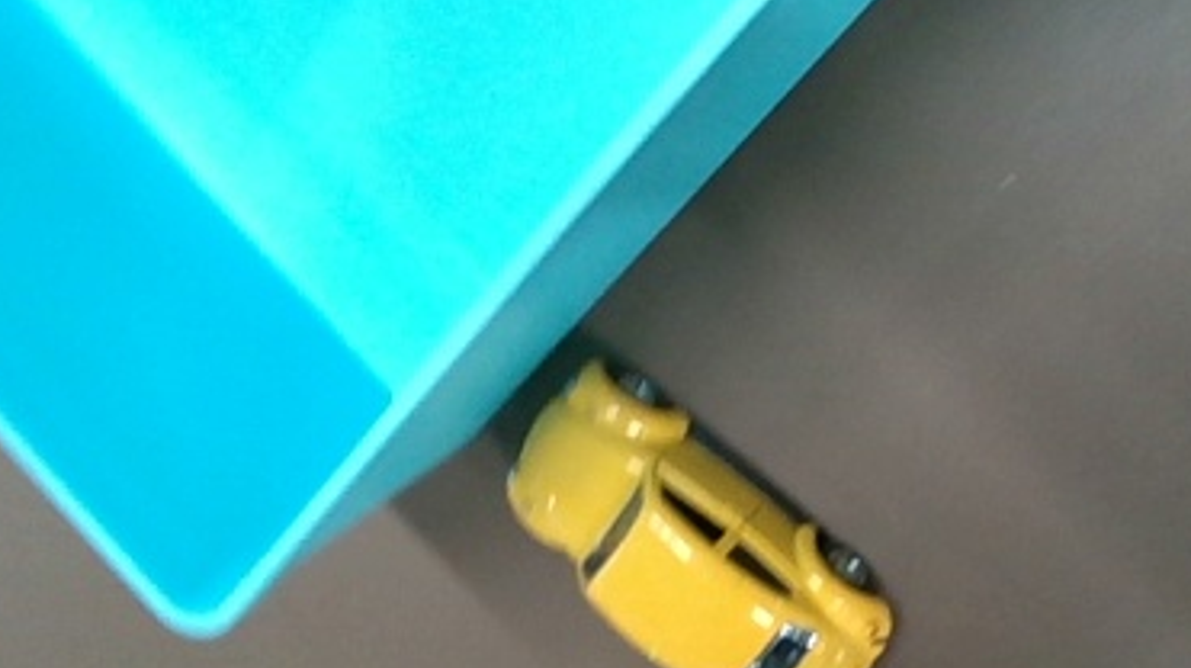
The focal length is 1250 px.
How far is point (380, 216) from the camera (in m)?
0.331
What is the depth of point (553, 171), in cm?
31.2
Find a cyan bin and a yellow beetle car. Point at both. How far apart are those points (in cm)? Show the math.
Cyan bin: at (329, 101), depth: about 32.5 cm
Yellow beetle car: at (701, 576), depth: about 29.9 cm
Gap across the image: about 15.8 cm
Depth gap = 32.5 - 29.9 = 2.6 cm
Straight-line distance = sqrt(gap across the image^2 + depth gap^2) = sqrt(15.8^2 + 2.6^2) = 16.0 cm
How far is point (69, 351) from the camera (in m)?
0.280
